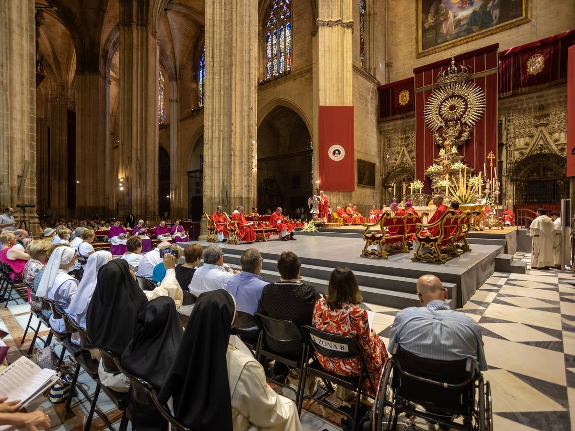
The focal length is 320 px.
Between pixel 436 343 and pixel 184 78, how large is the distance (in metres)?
28.7

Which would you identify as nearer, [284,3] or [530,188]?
[530,188]

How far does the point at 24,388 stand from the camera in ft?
4.96

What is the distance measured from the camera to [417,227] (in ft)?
19.7

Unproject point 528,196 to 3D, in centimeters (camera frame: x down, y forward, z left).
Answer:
(-85, 1453, -1082)

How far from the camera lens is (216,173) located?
1163cm

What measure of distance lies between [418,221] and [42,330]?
759cm

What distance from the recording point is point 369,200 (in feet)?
58.2

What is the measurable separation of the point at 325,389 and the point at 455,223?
5174 millimetres

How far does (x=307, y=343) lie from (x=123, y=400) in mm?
1155

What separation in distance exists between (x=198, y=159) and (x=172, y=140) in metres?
2.68

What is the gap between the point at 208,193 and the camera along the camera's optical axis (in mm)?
11655

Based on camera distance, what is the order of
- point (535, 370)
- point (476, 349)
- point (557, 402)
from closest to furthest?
point (476, 349) → point (557, 402) → point (535, 370)

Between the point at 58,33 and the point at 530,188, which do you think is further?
the point at 58,33

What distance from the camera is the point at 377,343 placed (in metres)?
2.10

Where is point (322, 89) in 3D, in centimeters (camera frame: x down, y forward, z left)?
(-608, 1529, -166)

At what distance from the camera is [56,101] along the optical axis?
23.9 metres

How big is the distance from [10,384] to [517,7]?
21706 millimetres

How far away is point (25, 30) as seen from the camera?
27.2ft

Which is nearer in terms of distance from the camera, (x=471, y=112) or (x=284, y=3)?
(x=471, y=112)

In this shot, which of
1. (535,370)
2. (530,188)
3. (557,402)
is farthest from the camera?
(530,188)

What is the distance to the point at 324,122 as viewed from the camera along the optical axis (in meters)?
14.5

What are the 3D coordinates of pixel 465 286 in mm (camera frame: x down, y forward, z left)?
(1024, 4650, -2573)
